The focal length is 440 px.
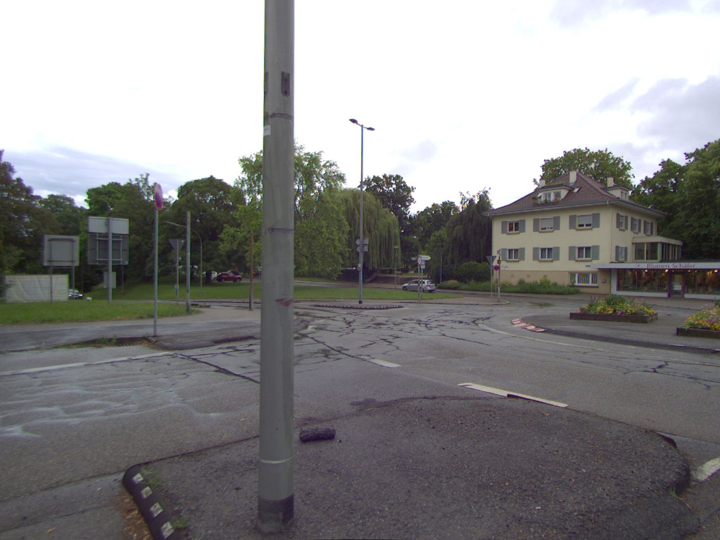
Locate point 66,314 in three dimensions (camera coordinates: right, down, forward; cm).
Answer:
(-831, 122, 1253)

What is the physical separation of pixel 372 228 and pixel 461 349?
59.9 metres

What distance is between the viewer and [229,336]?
33.8ft

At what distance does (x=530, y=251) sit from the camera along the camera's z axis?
5048 cm

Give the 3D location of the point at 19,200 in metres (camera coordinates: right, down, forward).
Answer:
(-42.85, -8.41, 55.64)

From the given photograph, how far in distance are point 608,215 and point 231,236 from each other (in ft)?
129

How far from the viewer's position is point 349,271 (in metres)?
74.4

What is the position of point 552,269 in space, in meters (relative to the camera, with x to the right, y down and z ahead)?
(21.08, -0.08, 48.61)

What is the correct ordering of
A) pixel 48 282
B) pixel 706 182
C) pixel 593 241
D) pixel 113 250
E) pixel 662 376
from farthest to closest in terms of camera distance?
pixel 706 182 → pixel 593 241 → pixel 48 282 → pixel 113 250 → pixel 662 376

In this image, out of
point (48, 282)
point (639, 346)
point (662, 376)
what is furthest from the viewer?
point (48, 282)

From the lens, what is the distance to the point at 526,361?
7.87 meters

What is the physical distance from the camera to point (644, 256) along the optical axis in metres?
47.1

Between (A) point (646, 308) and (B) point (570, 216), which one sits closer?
(A) point (646, 308)

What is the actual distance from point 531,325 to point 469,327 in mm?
2249

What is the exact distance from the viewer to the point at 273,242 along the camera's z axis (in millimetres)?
2279

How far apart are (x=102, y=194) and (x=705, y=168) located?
281 feet

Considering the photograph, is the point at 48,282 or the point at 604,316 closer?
the point at 604,316

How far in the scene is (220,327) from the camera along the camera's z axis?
1180 cm

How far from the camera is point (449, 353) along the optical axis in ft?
27.9

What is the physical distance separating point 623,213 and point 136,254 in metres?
62.8

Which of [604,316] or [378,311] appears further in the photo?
[378,311]

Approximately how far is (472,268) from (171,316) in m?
46.4

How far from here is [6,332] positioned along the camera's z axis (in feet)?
33.0
